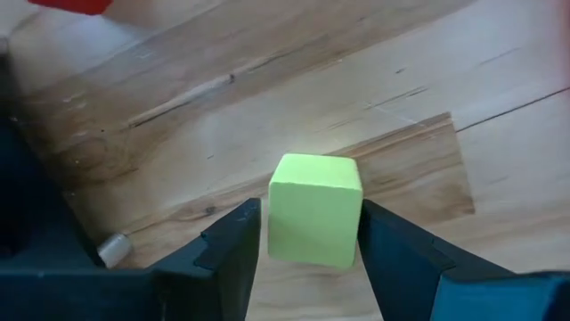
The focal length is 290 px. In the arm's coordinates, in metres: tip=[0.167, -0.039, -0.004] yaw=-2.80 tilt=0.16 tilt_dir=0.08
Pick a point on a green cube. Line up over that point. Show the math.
Green cube: pixel (314, 209)
Where the gripper would land: (313, 213)
Gap right in the image ≈ 0.001 m
Gap up in the image ≈ 0.010 m
Image right, in the arm's axes = (cos(yaw), sin(yaw)) = (cos(-2.80), sin(-2.80)) = (-0.942, -0.335)
Image up, in the arm's axes = (-sin(yaw), cos(yaw)) = (0.335, -0.942)
Move = gap right × image right + gap up × image up = 0.001 × (-0.942, -0.335) + 0.010 × (0.335, -0.942) = (0.002, -0.010) m
Target = tip + move = (0.167, -0.039) + (0.002, -0.010) = (0.169, -0.049) m
Distance to move = √(0.002² + (-0.010)²) = 0.010 m
Lined up already (within 0.02 m)? 0.010 < 0.02, so yes
